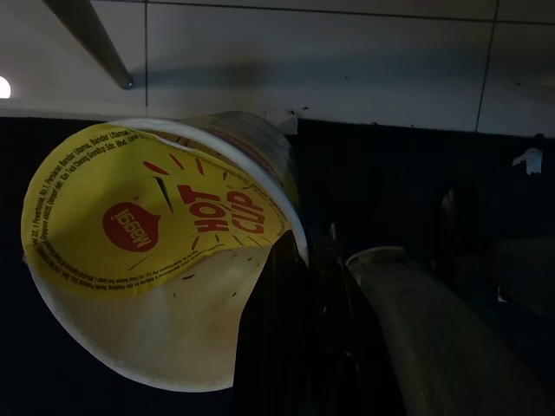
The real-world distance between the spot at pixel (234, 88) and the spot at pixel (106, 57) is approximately 21.1 centimeters.
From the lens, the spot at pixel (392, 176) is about 63.2 centimeters away.
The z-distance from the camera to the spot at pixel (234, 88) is 61.1 centimeters.
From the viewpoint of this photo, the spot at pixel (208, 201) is 15.1 centimeters away.
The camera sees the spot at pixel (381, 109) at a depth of 61.4 centimeters.
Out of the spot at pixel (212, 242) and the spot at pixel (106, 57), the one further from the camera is the spot at pixel (106, 57).
